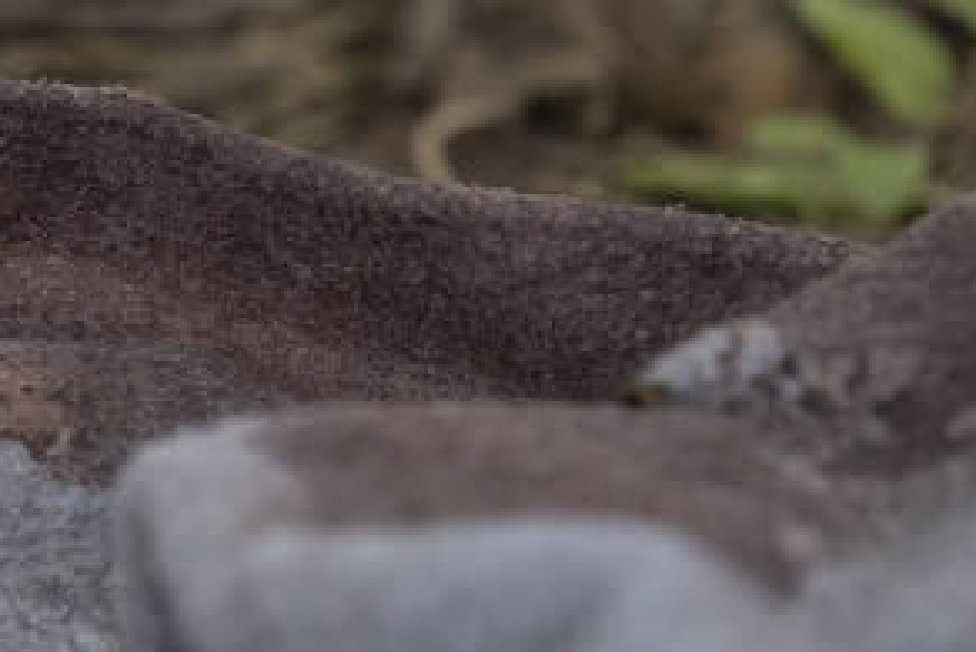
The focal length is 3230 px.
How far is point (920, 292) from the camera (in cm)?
24.8
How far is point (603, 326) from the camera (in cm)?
26.7
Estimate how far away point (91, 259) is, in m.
0.278
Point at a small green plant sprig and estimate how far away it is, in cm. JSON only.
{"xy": [890, 58], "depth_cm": 39.7}
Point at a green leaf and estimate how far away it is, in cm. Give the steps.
Position in the image: (793, 175)
Opposite edges: (626, 172), (927, 175)
Size in the image = √((927 - 626)² + (175 - 172)²) = 301 px
True size ≈ 3.5 cm
Depth = focal length · true size / size in the image = 3230 · 3.5 / 301 = 37.6 cm
